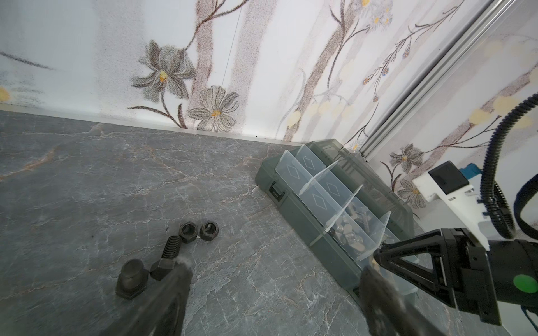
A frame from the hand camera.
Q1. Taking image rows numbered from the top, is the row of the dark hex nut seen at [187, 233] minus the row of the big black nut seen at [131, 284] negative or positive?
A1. negative

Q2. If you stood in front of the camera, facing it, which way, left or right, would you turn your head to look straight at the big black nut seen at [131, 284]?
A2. right

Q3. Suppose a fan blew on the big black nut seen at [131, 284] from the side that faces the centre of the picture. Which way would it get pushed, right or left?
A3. left

